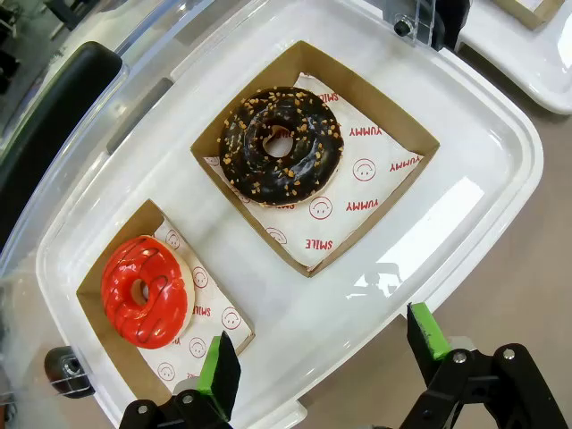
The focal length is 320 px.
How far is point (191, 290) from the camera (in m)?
0.241
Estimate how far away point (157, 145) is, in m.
0.288
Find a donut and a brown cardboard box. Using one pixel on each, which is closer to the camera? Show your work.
Donut: pixel (273, 180), depth ~ 22.7 cm
Brown cardboard box: pixel (302, 57), depth ~ 25.9 cm
Compare the depths: 22.7 < 25.9
Closer: donut
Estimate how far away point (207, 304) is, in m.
0.241
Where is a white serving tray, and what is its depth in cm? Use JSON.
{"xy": [313, 322], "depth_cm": 23.5}
